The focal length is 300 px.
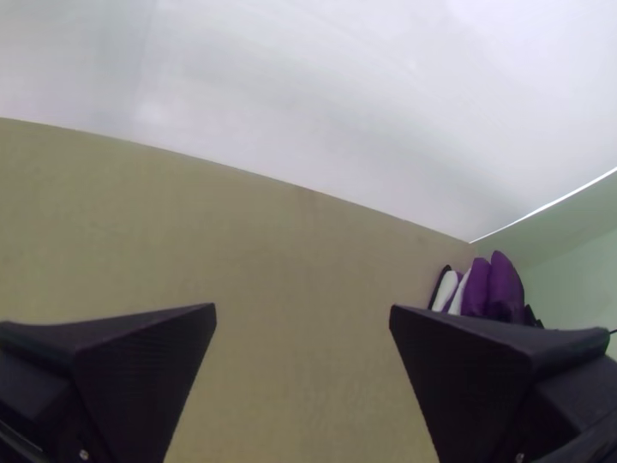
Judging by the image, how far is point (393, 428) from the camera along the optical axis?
41.6 cm

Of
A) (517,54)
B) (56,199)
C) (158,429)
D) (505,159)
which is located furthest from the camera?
(505,159)

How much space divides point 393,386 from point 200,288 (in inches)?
14.26

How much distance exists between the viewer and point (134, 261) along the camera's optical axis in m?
0.314

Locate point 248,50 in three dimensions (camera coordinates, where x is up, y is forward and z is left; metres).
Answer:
(0.270, 0.374, 0.087)

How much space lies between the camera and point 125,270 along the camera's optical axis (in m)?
0.304

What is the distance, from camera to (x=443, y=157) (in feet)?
2.047

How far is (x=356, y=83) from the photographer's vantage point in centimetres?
44.4

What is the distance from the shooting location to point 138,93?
408mm

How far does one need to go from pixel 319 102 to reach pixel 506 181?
0.605 metres

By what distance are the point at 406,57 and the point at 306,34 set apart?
0.537 feet

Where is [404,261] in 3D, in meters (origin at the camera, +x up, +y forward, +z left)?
(-0.061, 0.588, -0.200)

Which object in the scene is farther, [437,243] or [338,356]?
[437,243]

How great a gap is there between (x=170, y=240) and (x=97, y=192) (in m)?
0.124

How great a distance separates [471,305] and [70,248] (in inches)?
25.31

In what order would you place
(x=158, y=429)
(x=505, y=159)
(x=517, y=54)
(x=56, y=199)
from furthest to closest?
(x=505, y=159), (x=517, y=54), (x=56, y=199), (x=158, y=429)

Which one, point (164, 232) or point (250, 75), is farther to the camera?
point (250, 75)

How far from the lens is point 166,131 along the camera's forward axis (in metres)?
0.496

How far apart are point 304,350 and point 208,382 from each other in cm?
14.4

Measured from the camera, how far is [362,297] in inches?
19.23

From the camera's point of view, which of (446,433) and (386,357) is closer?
(446,433)

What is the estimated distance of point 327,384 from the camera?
0.389m

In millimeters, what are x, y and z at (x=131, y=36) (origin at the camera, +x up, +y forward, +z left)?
(293, 309, 260)
